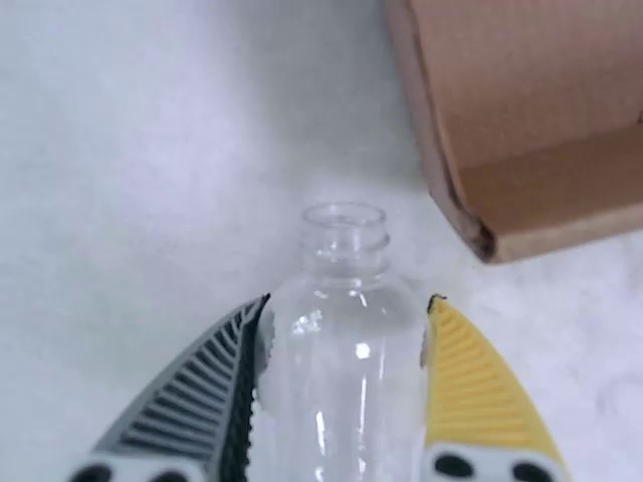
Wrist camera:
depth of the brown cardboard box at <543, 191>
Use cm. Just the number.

7.8

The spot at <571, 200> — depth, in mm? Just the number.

70

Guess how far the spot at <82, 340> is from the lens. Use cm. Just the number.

14.2

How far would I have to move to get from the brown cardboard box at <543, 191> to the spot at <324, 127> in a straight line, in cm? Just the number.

5.9

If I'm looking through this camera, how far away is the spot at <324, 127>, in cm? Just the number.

11.8

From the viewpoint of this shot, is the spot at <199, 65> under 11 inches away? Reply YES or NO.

YES.

